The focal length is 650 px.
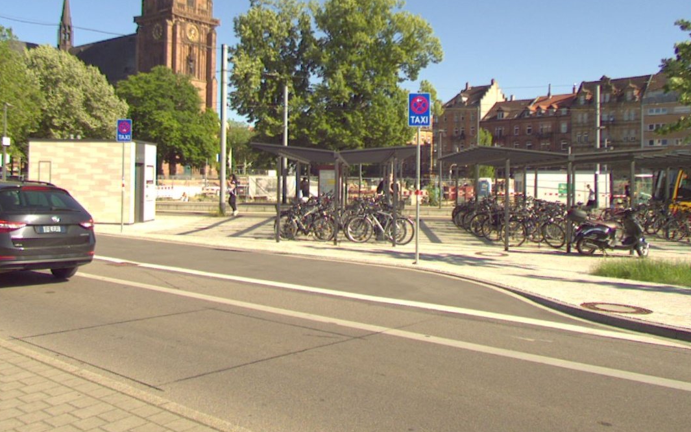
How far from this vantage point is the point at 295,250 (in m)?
14.9

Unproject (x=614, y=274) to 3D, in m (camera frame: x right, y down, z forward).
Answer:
(4.91, 1.02, 12.52)

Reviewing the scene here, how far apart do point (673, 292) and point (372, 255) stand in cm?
613

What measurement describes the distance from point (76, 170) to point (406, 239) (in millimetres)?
11901

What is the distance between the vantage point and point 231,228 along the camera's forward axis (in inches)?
895

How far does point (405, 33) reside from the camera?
62.3m

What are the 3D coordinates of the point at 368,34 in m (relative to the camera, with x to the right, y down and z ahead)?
(2.09, -16.04, 58.24)

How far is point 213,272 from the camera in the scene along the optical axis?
11360mm

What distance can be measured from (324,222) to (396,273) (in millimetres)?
6359

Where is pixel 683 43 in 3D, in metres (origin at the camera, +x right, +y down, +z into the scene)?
(6.43, -3.22, 12.71)

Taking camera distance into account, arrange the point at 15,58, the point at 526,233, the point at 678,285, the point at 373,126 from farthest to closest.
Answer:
the point at 15,58 → the point at 373,126 → the point at 526,233 → the point at 678,285

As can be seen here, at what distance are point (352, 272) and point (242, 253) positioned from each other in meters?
3.52

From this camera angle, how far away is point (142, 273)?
1110cm

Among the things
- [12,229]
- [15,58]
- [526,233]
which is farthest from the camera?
[15,58]

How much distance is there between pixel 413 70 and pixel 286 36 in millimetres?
14049

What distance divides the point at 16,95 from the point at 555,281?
6339 cm

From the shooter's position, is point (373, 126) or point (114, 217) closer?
point (114, 217)

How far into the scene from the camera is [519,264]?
45.7ft

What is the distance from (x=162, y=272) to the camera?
1118cm

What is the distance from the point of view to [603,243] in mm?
15904

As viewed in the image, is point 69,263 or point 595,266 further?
point 595,266

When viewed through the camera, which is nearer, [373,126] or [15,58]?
[373,126]

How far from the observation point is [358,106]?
222 feet
